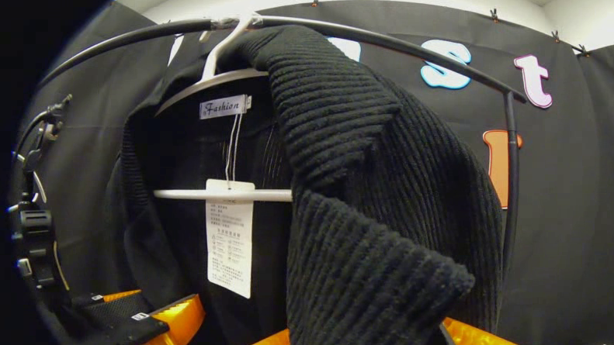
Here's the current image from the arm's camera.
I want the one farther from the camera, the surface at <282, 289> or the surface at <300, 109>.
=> The surface at <282, 289>.
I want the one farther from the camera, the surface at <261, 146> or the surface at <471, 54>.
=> The surface at <471, 54>.
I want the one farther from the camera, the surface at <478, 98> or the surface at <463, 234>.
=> The surface at <478, 98>.
